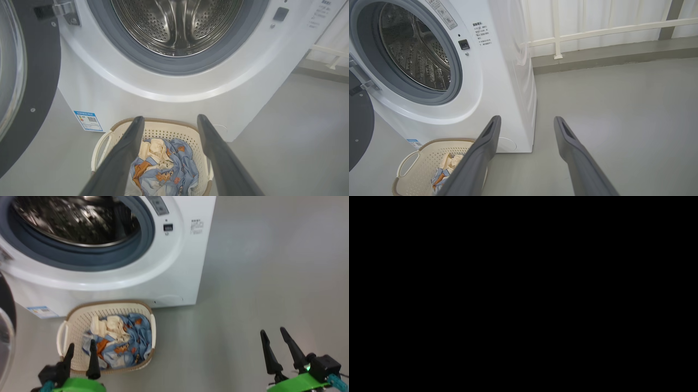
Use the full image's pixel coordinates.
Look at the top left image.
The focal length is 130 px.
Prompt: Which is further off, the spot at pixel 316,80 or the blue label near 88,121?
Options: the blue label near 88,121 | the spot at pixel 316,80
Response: the spot at pixel 316,80

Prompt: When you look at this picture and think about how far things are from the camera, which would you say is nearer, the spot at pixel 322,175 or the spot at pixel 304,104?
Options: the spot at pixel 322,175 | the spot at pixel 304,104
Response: the spot at pixel 322,175

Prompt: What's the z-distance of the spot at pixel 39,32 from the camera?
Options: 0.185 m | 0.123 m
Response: 0.185 m

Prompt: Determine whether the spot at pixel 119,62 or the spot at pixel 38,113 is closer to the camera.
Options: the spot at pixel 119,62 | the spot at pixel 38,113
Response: the spot at pixel 38,113

